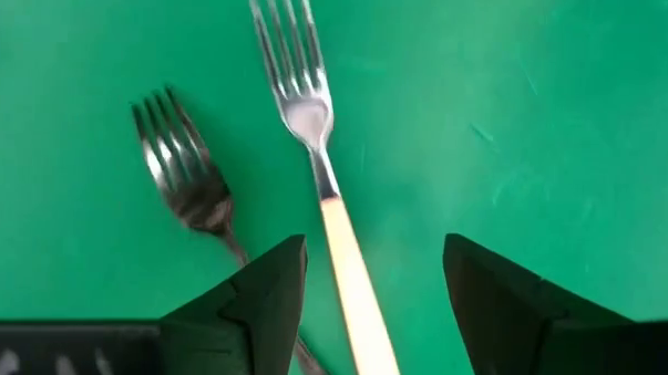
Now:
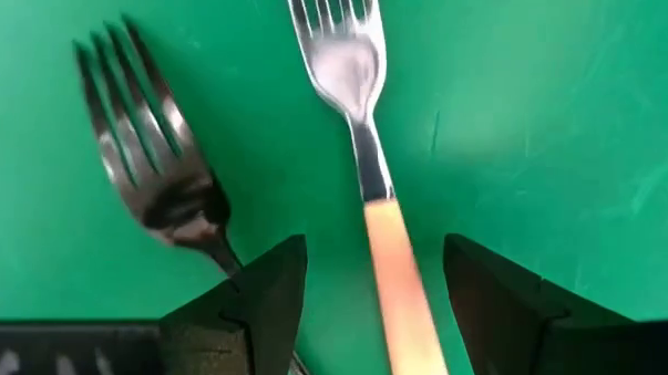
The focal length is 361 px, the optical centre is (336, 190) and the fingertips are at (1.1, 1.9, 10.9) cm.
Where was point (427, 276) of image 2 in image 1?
[369, 261]
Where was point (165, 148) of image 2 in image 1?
[194, 167]
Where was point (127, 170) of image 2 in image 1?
[168, 181]
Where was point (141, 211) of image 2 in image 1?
[177, 209]
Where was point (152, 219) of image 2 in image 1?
[183, 214]
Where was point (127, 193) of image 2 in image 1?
[168, 196]
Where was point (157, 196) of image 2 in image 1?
[188, 198]
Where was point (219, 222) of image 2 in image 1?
[229, 215]
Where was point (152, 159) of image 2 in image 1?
[185, 174]
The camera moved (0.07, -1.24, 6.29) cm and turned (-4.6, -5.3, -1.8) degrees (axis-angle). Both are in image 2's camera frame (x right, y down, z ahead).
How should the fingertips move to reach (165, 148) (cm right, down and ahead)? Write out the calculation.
Match in image 1: (194, 167)
Lens distortion: small
Corrected for the turn = (194, 167) rotated by (4.6, 5.3, 1.8) degrees = (231, 135)
Shift in x = 231 - 165 = 66 px
Pixels from centre = 231 - 336 = -105 px
Depth = (focal length * move right - pixels from centre * move ahead) / shift = (361 * 0.07 - (-105) * 6.29) / 66 = (25.27 - (-660.45)) / 66 = 685.72 / 66 = 10.4 cm
Right of the camera = (x - centre x) * depth / focal length = (165 - 336) * 10.4 / 361 = -4.9 cm
Down from the camera = (y - centre y) * depth / focal length = (148 - 190) * 10.4 / 361 = -1.2 cm
Offset = (right, down, depth) - fingertips = (-4.9, -1.2, 10.4) - (1.1, 1.9, 10.9) = (-6.0, -3.1, -0.5) cm
Between the fingers? no
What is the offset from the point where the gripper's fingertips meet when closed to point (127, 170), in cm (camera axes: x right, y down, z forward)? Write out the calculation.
Match in image 1: (168, 181)
Lens distortion: small
Corrected for the turn = (168, 181) rotated by (4.6, 5.3, 1.8) degrees = (207, 148)
Shift in x = 207 - 127 = 80 px
Pixels from centre = 207 - 336 = -129 px
Depth = (focal length * move right - pixels from centre * move ahead) / shift = (361 * 0.07 - (-129) * 6.29) / 80 = (25.27 - (-811.41)) / 80 = 836.68 / 80 = 10.5 cm
Right of the camera = (x - centre x) * depth / focal length = (127 - 336) * 10.5 / 361 = -6.1 cm
Down from the camera = (y - centre y) * depth / focal length = (170 - 190) * 10.5 / 361 = -0.6 cm
Offset = (right, down, depth) - fingertips = (-6.1, -0.6, 10.5) - (1.1, 1.9, 10.9) = (-7.2, -2.5, -0.4) cm
Between the fingers? no
